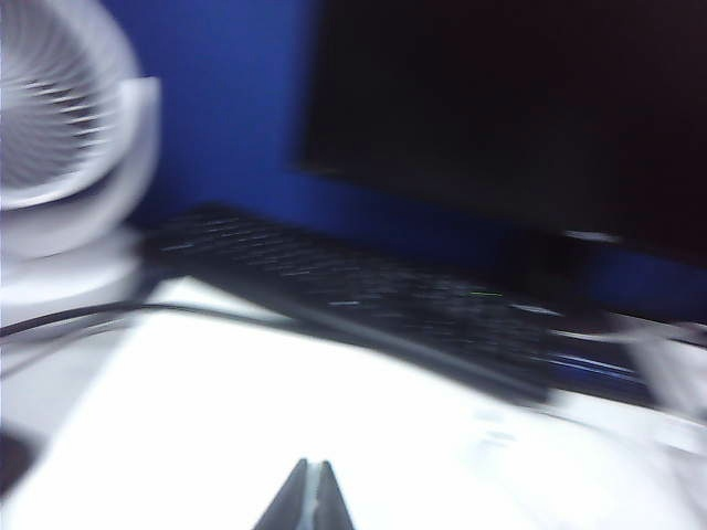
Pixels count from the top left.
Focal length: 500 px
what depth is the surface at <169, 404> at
Around 36.7 cm

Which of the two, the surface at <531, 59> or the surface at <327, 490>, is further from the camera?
The surface at <531, 59>

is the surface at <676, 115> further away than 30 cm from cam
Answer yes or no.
Yes

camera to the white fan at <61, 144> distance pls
Around 41.1 cm

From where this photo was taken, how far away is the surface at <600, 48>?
Around 41.3 cm

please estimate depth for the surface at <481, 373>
Around 44.9 cm

